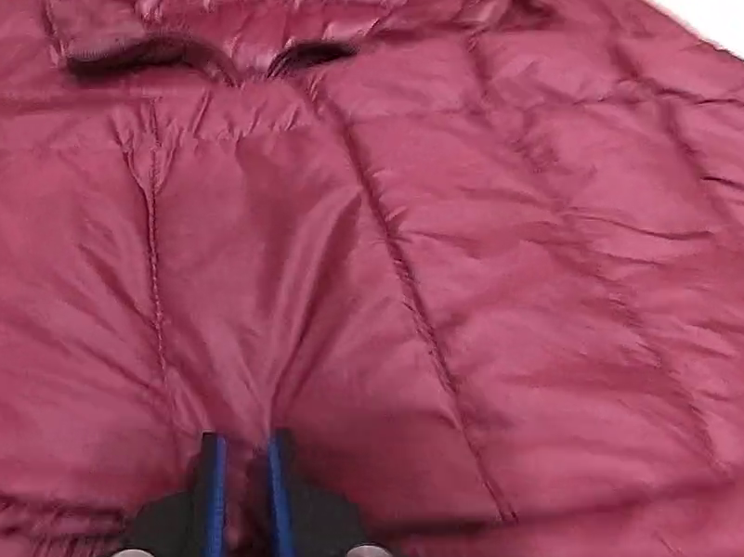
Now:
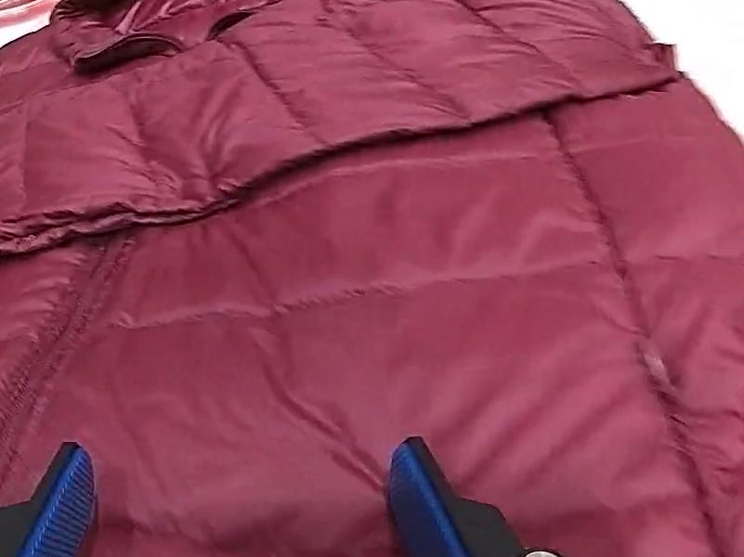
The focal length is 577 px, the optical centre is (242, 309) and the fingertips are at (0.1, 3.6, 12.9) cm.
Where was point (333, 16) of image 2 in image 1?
[497, 109]
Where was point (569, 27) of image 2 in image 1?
out of view
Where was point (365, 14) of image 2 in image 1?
[548, 125]
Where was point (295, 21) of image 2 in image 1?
[432, 97]
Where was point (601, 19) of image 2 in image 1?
out of view
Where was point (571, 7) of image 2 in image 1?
out of view
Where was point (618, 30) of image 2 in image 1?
out of view
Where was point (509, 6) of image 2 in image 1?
out of view
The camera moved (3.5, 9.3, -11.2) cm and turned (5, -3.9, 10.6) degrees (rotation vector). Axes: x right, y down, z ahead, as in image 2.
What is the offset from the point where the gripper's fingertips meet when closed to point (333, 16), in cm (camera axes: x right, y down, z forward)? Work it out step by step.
Match in image 1: (497, 109)
Lens distortion: significant, but it mostly cancels in the depth
With the camera's turn undone = (497, 109) rotated by (-5, 3.9, -10.6) degrees = (500, 112)
Shift in x = 500 - 333 = 167 px
Pixels from centre = 500 - 242 = 258 px
Depth = (focal length * move right - pixels from centre * move ahead) / shift = (577 * 3.5 - 258 * (-11.2)) / 167 = (2019.5 - (-2889.6)) / 167 = 4909.1 / 167 = 29.4 cm
Right of the camera ≈ 5.2 cm
Down from the camera ≈ -16.6 cm
Offset = (right, down, depth) - fingertips = (5.2, -16.6, 29.4) - (0.1, 3.6, 12.9) = (5.1, -20.2, 16.5) cm
Would closing now pinch that exact spot? no
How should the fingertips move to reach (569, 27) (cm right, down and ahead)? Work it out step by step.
Match in image 1: out of view, so can't triangulate
Estimated depth ≈ 22.2 cm
Right of the camera ≈ 15.9 cm
Down from the camera ≈ -13.7 cm
Offset = (right, down, depth) - fingertips = (15.9, -13.7, 22.2) - (0.1, 3.6, 12.9) = (15.8, -17.3, 9.3) cm
Would closing now pinch that exact spot? no
